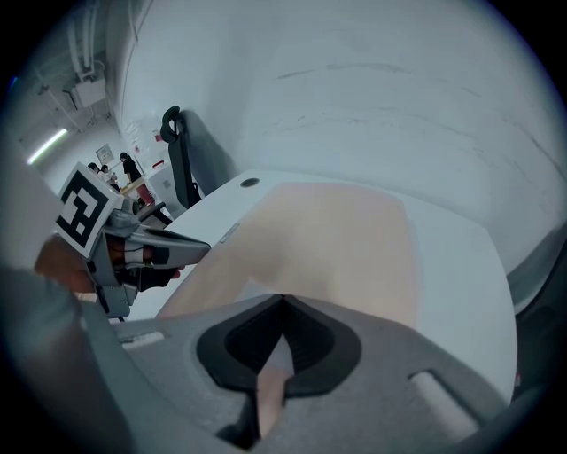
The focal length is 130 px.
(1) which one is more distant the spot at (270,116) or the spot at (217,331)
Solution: spot at (270,116)
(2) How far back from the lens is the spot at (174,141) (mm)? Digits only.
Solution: 516
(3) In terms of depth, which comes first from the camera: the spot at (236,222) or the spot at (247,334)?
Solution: spot at (247,334)
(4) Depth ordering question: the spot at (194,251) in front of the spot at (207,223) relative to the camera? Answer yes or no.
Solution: yes
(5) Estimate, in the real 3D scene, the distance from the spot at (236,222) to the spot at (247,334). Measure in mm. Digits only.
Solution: 280
